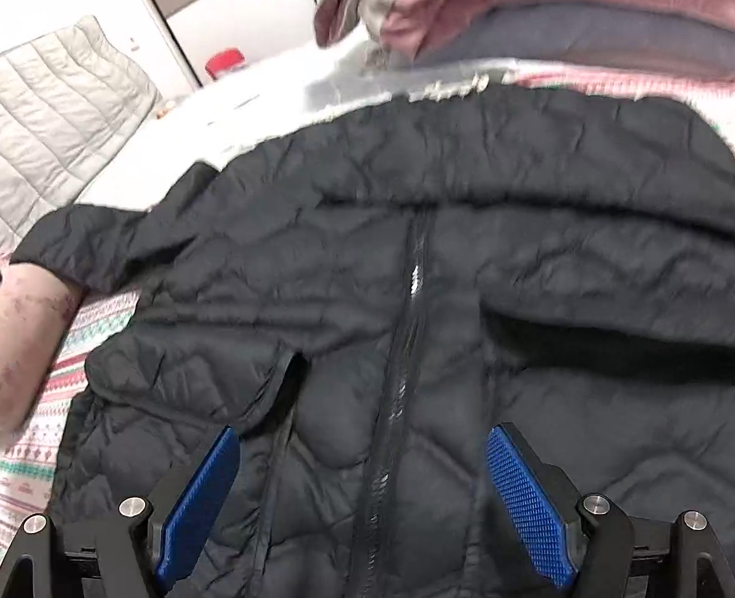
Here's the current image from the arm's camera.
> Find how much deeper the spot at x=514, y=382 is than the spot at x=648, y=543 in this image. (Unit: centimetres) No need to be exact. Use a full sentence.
Taking the spot at x=648, y=543 as the reference, the spot at x=514, y=382 is farther away by 12 cm.
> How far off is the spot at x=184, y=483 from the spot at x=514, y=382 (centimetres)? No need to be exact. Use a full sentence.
The spot at x=184, y=483 lies at a distance from the spot at x=514, y=382 of about 15 cm.
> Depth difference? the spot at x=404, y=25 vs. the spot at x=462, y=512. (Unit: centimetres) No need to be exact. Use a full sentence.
From the camera, the spot at x=404, y=25 is more distant than the spot at x=462, y=512 by 28 cm.
